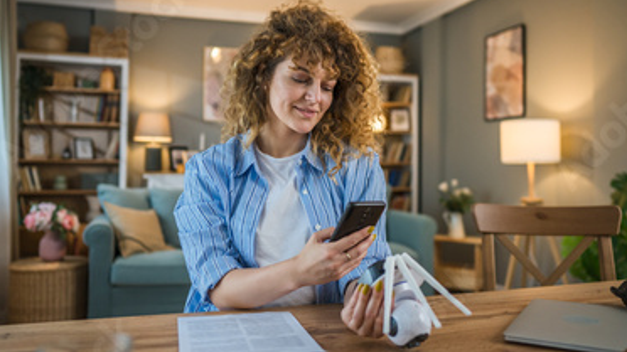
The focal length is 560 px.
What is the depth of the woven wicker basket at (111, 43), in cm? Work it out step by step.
Opposite edges: (89, 41), (128, 41)
Physical size ≈ 36.2 cm
Apparent size = 128 - 89 = 39 px
Depth = focal length * physical size / apparent size = 560 * 36.2 / 39 = 519.8 cm
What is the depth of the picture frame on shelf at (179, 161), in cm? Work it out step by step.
Opposite edges: (178, 146), (178, 173)
Physical size ≈ 26.8 cm
Apparent size = 173 - 146 = 27 px
Depth = focal length * physical size / apparent size = 560 * 26.8 / 27 = 555.9 cm
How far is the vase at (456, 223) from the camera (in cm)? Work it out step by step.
Opposite edges: (452, 212), (457, 239)
Physical size ≈ 23.0 cm
Apparent size = sqrt((457 - 452)^2 + (239 - 212)^2) = 27 px
Depth = focal length * physical size / apparent size = 560 * 23.0 / 27 = 477.0 cm
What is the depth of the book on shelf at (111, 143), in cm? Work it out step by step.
Opposite edges: (116, 131), (109, 159)
Physical size ≈ 28.3 cm
Apparent size = sqrt((116 - 109)^2 + (159 - 131)^2) = 29 px
Depth = focal length * physical size / apparent size = 560 * 28.3 / 29 = 546.5 cm
